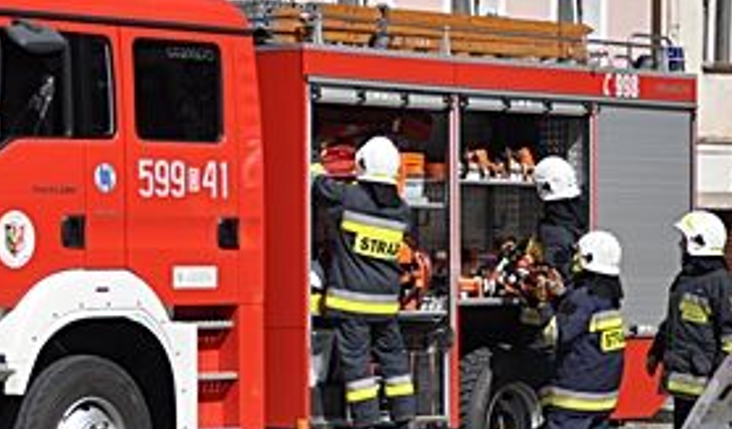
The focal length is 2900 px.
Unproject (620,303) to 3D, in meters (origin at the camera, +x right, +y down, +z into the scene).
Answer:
(1.49, 0.52, 17.01)

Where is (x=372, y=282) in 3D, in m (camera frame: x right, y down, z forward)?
(0.04, 0.38, 16.17)

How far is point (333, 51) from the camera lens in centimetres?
1624

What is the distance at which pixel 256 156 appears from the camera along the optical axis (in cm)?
1606

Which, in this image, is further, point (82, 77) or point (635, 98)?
point (635, 98)

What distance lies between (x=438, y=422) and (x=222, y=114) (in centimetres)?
235

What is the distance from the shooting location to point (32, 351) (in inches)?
583

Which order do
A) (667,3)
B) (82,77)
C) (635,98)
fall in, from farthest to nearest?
(667,3)
(635,98)
(82,77)

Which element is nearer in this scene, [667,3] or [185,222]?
[185,222]

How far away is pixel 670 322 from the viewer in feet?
55.2

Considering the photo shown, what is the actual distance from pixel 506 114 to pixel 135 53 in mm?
2923

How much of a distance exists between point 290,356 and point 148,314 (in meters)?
1.01

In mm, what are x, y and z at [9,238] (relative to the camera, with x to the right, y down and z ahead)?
(-1826, 121, 14832)

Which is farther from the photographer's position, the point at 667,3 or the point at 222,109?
the point at 667,3

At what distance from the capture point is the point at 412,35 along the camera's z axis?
670 inches

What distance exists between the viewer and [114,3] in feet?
51.1

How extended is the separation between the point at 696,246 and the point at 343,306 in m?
2.26

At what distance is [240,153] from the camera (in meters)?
16.0

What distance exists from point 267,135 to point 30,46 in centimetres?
190

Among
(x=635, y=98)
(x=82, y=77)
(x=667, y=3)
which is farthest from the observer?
(x=667, y=3)

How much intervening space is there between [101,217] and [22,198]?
0.55 meters

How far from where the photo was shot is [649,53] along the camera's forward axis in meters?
19.2

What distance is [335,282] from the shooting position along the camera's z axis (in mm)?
16168
